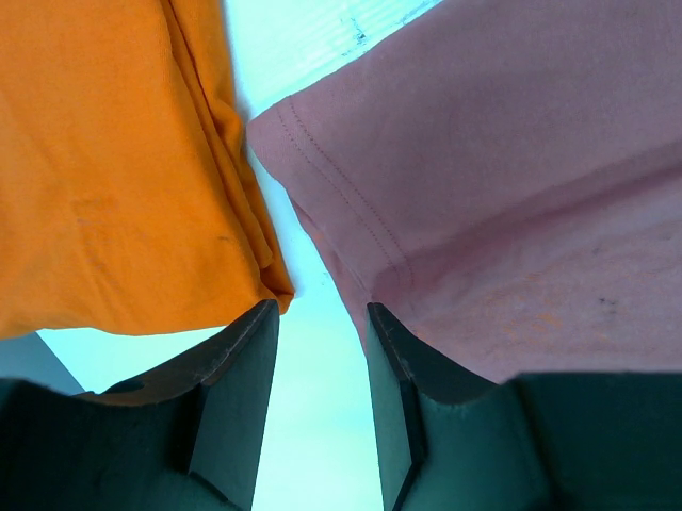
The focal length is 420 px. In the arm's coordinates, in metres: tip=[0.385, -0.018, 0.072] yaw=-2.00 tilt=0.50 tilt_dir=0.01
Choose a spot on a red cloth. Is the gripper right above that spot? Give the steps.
Red cloth: pixel (482, 175)
Going straight down, the gripper lands at: (348, 259)
Gap right in the picture ≈ 0.053 m
Gap up in the picture ≈ 0.041 m
Picture right, in the arm's axes = (cos(yaw), sin(yaw)) = (cos(-2.00), sin(-2.00)) = (-0.416, -0.909)
Picture up, in the arm's axes = (-sin(yaw), cos(yaw)) = (0.909, -0.416)
Move = gap right × picture right + gap up × picture up = 0.053 × (-0.416, -0.909) + 0.041 × (0.909, -0.416) = (0.015, -0.065) m
New position = tip + move = (0.385, -0.018) + (0.015, -0.065) = (0.400, -0.083) m
Length of the move = √(0.015² + (-0.065)²) = 0.067 m
Lined up (within 0.02 m)? 0.067 ≥ 0.02, so no
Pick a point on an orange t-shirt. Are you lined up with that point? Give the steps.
Orange t-shirt: pixel (135, 229)
Going straight down, the gripper lands at: (348, 259)
Gap right in the picture ≈ -0.102 m
Gap up in the picture ≈ 0.008 m
Picture right, in the arm's axes = (cos(yaw), sin(yaw)) = (cos(-2.00), sin(-2.00)) = (-0.416, -0.909)
Picture up, in the arm's axes = (-sin(yaw), cos(yaw)) = (0.909, -0.416)
Move = gap right × picture right + gap up × picture up = -0.102 × (-0.416, -0.909) + 0.008 × (0.909, -0.416) = (0.050, 0.089) m
New position = tip + move = (0.385, -0.018) + (0.050, 0.089) = (0.435, 0.071) m
Length of the move = √(0.050² + 0.089²) = 0.102 m
Lined up (within 0.02 m)? 0.102 ≥ 0.02, so no
